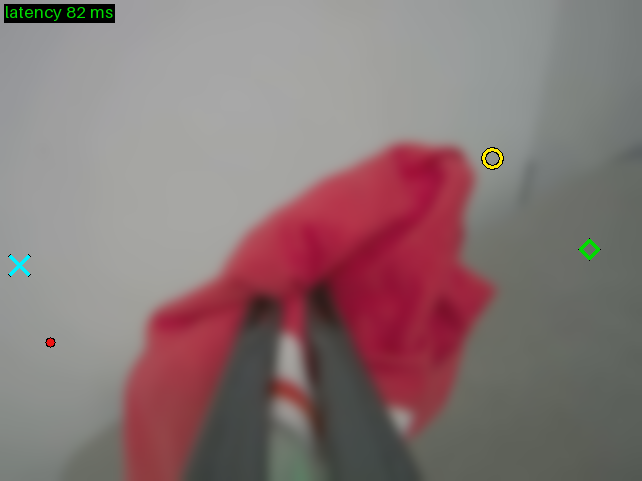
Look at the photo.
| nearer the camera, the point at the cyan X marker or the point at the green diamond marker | The point at the cyan X marker |
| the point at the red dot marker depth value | 46.9 cm |
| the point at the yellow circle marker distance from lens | 62.4 cm |
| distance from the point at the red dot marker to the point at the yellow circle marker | 80.8 cm |
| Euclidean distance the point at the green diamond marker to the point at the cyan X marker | 78.1 cm |
